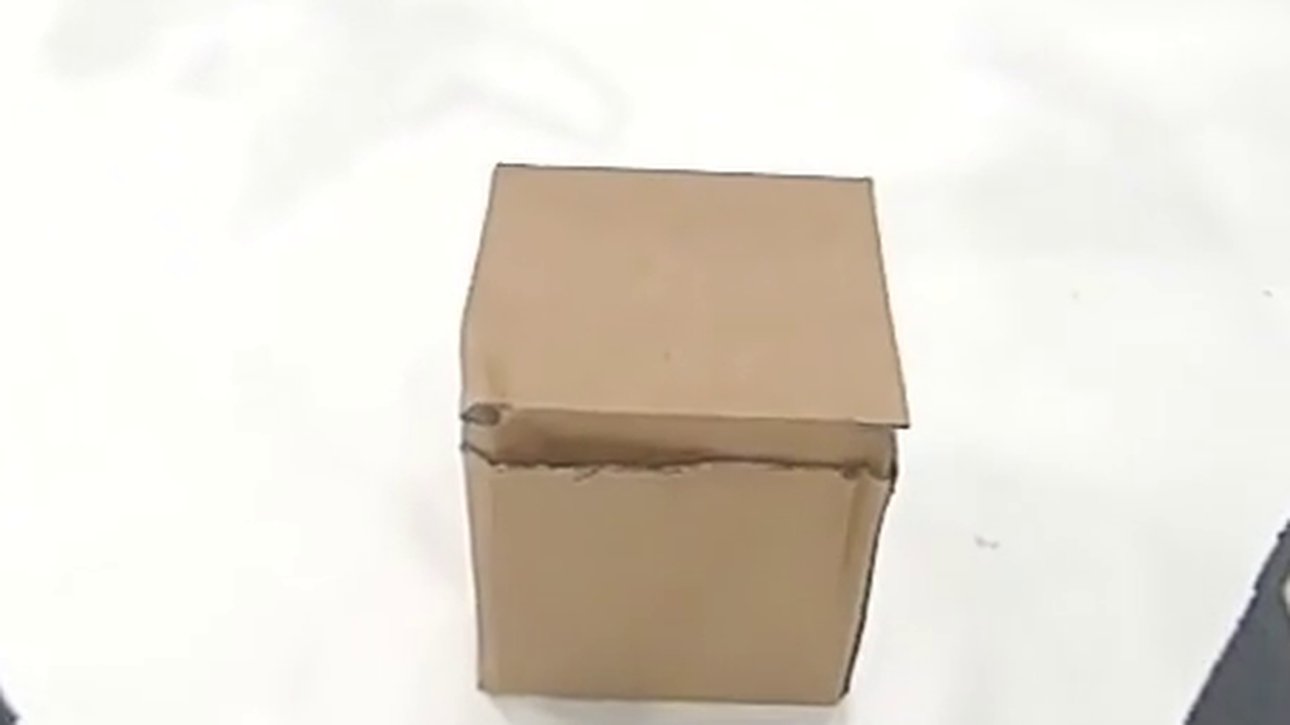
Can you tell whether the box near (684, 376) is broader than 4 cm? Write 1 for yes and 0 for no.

1

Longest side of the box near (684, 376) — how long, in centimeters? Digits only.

10.9

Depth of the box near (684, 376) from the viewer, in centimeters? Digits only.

23.9

